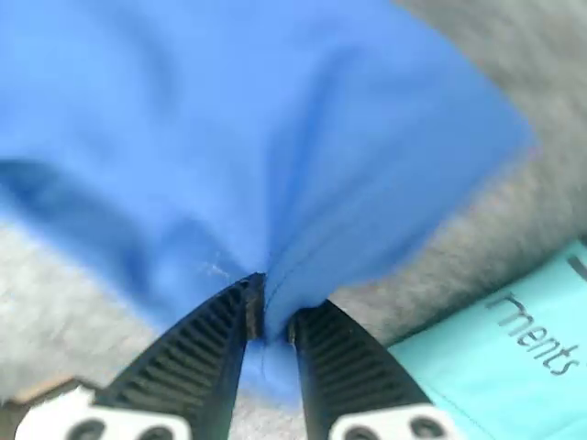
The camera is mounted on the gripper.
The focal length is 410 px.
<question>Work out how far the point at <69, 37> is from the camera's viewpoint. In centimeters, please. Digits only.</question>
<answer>14.3</answer>
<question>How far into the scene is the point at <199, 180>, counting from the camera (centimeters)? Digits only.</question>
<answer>16.4</answer>
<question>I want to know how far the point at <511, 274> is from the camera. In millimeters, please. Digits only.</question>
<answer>188</answer>
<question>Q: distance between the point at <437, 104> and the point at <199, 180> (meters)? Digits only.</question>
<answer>0.093</answer>
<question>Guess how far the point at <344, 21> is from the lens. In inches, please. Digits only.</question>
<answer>5.2</answer>
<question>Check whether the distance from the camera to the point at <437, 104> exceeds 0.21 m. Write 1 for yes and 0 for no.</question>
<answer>0</answer>
